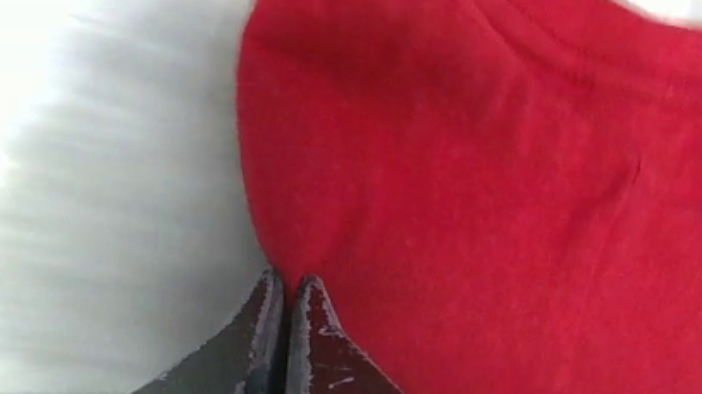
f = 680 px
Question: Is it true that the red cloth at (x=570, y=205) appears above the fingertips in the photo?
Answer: Yes.

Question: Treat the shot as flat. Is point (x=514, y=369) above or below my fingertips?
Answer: Below.

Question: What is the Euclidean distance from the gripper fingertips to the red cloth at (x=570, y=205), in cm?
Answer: About 7.9 centimeters.

